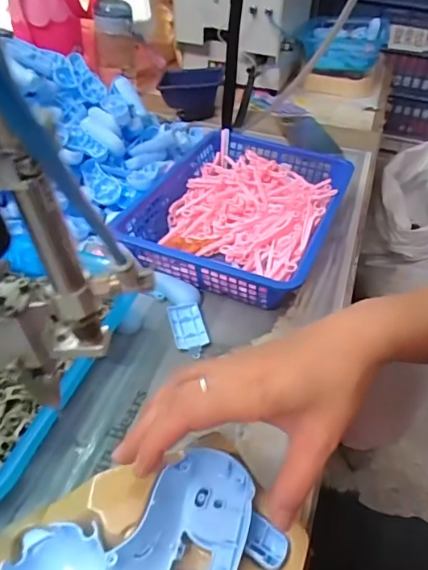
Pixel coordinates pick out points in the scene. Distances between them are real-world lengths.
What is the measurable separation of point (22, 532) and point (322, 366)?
0.706ft

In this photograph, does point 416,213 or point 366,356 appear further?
point 416,213

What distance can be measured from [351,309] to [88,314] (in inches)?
7.48

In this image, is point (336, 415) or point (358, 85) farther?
point (358, 85)

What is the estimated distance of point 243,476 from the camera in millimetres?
308

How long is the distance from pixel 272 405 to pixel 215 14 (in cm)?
89.7

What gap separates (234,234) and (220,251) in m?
0.03

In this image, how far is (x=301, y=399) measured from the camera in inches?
10.72

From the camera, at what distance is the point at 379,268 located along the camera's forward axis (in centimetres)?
132.5

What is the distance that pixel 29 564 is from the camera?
0.29 meters

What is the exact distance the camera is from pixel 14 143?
0.14m

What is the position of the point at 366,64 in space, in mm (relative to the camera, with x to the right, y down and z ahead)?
(307, -446, 936)

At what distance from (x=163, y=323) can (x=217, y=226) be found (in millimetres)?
158

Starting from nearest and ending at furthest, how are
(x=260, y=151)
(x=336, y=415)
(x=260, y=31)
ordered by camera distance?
(x=336, y=415) → (x=260, y=151) → (x=260, y=31)

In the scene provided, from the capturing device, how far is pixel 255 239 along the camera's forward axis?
0.55 m

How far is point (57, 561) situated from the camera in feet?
0.96

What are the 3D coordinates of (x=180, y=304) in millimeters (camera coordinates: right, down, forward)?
(-35, 20, 498)

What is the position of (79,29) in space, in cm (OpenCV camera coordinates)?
(-25.1, -47.8, 89.2)

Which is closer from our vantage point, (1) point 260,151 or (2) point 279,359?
(2) point 279,359

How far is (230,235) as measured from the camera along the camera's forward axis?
0.57 m

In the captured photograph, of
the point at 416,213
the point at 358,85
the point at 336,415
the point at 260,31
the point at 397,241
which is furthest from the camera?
the point at 416,213

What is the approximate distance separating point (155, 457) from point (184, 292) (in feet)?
0.84

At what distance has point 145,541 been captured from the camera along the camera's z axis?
0.968 feet
